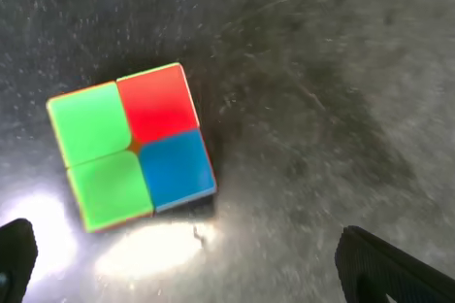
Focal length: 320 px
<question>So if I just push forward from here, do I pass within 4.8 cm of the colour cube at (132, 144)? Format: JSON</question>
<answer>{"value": true}</answer>
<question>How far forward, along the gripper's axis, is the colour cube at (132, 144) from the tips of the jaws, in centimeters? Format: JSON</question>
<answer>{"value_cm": 3.4}</answer>
